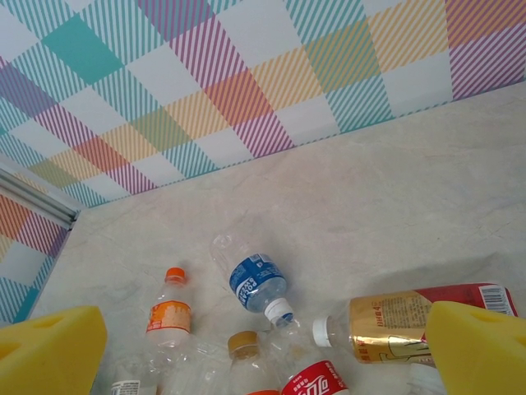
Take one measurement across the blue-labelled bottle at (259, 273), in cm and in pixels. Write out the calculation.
True span ≈ 6.5 cm
Edges: (231, 287), (276, 266)
Span in pixels = √((276 − 231)² + (287 − 266)²) = 50 px
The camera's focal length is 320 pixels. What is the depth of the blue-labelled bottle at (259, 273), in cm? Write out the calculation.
Depth = focal length × true span ÷ span in pixels = 320 × 6.5 ÷ 50 = 41.6 cm
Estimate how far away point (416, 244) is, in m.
0.388
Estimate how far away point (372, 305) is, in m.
0.314
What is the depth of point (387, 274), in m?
0.386
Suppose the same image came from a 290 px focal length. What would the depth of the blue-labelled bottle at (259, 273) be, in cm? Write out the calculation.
Depth = focal length × true span ÷ span in pixels = 290 × 6.5 ÷ 50 = 37.7 cm
